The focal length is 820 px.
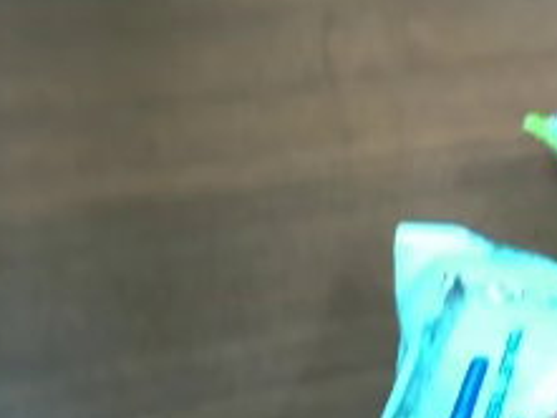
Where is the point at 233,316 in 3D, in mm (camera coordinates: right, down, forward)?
(-14, 35, 268)

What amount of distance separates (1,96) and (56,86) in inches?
0.89

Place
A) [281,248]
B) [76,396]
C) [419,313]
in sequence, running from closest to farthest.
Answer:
[419,313], [76,396], [281,248]

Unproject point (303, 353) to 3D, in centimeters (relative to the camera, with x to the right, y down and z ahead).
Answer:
(0.8, 4.5, 25.6)

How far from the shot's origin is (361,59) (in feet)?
1.16

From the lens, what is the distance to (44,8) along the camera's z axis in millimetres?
392

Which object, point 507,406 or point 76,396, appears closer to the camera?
point 507,406

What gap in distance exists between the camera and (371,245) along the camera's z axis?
11.17 inches

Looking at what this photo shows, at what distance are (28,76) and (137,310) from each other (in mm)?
138

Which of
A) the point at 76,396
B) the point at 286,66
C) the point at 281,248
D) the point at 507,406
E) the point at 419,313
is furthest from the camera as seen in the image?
the point at 286,66

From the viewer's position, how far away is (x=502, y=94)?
33.1cm

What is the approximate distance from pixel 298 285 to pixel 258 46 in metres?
0.13

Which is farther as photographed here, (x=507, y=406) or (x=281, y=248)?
(x=281, y=248)

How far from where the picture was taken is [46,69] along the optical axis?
0.36 metres

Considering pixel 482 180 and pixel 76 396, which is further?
pixel 482 180

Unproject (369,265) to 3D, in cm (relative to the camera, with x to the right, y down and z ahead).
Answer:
(3.1, 1.9, 27.8)

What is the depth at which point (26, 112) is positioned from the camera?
343 millimetres

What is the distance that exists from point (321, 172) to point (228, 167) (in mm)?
36

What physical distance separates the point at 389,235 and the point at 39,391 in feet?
0.41

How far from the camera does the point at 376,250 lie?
0.927ft

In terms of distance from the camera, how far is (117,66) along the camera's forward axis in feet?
1.18

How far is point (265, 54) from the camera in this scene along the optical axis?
35.9cm

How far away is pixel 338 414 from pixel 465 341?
5.1 cm
